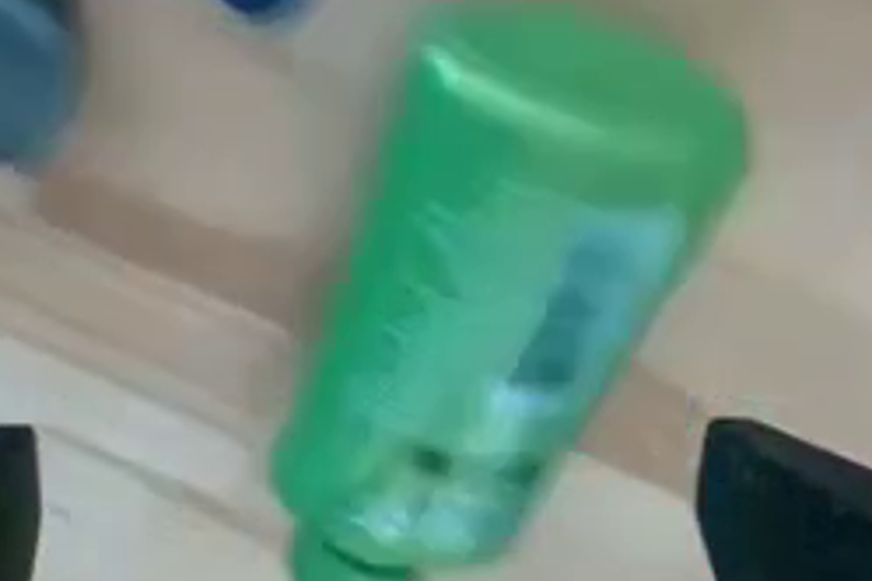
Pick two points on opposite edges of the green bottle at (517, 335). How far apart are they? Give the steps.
True span ≈ 3.8 cm
Edges: (340, 276), (622, 370)
Span in the image = √((622 − 340)² + (370 − 276)²) = 297 px
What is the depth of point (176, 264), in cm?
17.2
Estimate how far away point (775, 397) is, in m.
0.17
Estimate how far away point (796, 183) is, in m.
0.14
